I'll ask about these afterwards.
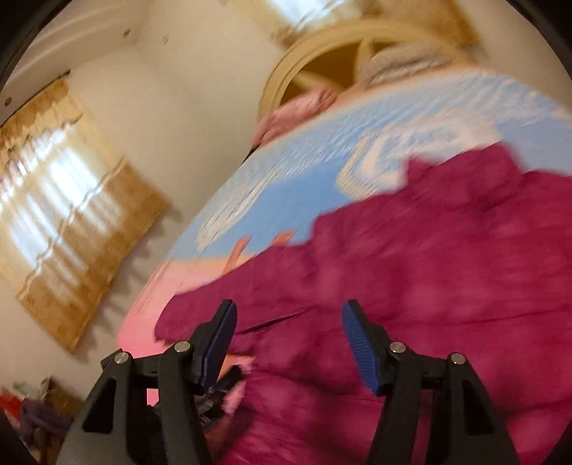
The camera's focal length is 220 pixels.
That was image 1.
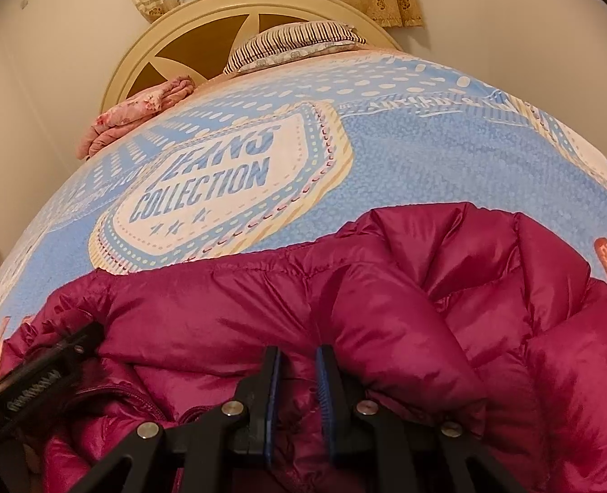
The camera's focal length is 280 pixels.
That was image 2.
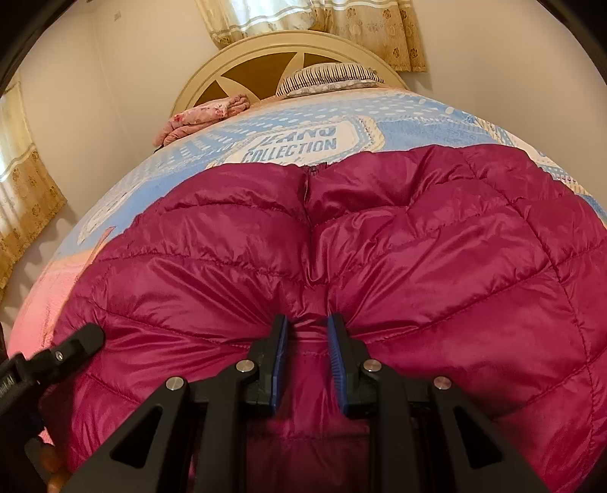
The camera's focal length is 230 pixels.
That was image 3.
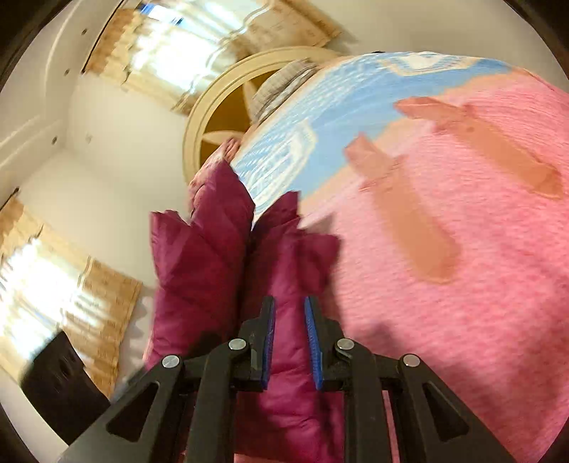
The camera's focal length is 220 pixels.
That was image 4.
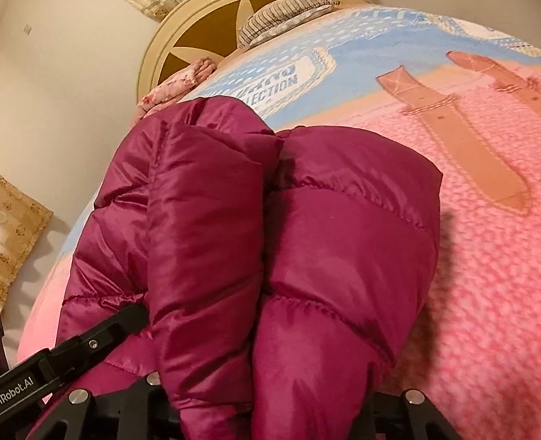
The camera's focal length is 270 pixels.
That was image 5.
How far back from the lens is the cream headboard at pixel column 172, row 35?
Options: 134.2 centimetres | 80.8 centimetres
134.2 centimetres
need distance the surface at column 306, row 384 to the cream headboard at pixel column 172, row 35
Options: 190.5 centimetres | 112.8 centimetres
190.5 centimetres
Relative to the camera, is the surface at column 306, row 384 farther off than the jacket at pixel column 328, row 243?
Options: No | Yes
No
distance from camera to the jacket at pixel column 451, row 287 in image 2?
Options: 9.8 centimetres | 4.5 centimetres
9.8 centimetres
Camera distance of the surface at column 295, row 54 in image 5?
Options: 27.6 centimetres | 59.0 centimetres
59.0 centimetres
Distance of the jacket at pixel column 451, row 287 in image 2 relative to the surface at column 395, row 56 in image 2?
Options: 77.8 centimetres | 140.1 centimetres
77.8 centimetres
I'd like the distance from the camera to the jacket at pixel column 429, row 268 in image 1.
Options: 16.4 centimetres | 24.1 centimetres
16.4 centimetres
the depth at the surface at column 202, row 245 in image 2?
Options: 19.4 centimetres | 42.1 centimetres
19.4 centimetres
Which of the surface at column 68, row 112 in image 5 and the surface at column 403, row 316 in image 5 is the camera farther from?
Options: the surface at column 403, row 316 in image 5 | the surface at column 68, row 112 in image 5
the surface at column 68, row 112 in image 5
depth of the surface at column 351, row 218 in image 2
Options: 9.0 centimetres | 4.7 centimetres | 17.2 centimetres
17.2 centimetres
